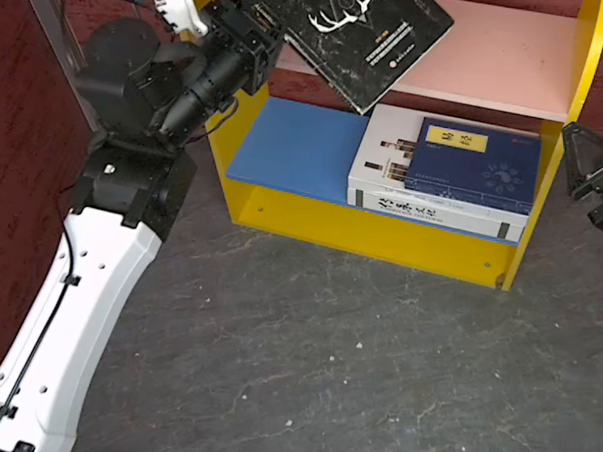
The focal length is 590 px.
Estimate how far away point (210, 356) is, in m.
0.928
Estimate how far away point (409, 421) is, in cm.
86.4
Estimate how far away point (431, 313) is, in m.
0.979
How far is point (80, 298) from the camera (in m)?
0.438
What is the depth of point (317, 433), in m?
0.851
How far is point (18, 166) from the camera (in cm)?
96.5
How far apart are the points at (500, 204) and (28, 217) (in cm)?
78.8
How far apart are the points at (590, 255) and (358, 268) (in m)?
0.423
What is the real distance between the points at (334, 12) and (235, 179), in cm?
46.5
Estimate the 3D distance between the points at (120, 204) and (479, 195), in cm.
52.8
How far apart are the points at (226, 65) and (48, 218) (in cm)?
71.2
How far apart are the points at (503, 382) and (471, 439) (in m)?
0.105
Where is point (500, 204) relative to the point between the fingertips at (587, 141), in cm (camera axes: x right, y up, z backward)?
-3.7, -7.3, -22.8
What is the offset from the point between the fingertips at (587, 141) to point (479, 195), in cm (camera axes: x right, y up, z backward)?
-6.7, -6.0, -23.1
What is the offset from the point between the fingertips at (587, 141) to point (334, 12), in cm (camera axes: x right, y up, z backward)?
-26.6, 12.8, 2.9
